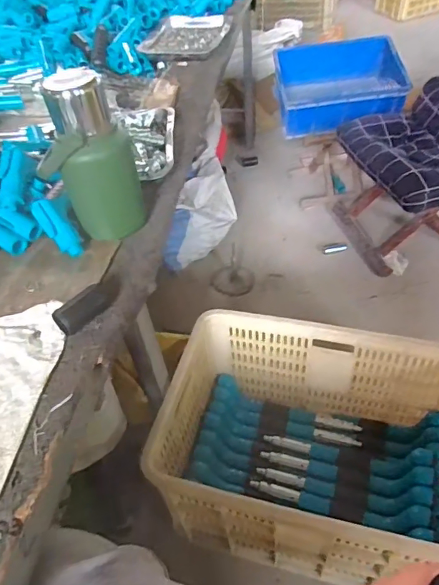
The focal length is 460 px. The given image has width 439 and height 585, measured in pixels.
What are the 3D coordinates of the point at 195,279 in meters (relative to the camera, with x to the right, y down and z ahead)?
(-0.076, -0.039, 1.419)

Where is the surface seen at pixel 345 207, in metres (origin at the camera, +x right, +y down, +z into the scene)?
(0.443, -0.298, 1.646)

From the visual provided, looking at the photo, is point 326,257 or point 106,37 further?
point 326,257

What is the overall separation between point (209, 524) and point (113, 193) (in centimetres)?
57.4

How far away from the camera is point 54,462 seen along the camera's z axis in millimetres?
436

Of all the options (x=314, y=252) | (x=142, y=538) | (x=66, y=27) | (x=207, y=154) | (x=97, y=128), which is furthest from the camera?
(x=207, y=154)

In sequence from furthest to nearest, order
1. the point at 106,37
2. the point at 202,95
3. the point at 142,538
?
the point at 106,37 → the point at 202,95 → the point at 142,538

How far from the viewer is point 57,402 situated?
1.532ft

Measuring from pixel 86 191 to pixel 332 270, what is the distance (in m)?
0.939

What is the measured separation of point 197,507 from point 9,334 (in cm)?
42.9

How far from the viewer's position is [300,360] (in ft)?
3.081

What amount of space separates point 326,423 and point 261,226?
776 mm

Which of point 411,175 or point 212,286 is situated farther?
point 212,286

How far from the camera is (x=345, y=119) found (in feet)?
4.881

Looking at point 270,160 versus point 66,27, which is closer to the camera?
point 66,27

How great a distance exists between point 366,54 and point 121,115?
1.149m

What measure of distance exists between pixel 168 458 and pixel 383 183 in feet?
2.827

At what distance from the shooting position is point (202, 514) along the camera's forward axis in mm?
747

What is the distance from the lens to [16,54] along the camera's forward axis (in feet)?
3.970

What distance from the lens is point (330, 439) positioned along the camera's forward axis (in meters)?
0.977

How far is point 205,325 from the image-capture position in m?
0.903

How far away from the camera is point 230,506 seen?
71.4 centimetres

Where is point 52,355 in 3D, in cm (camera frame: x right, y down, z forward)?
(-18.7, 7.2, 51.0)
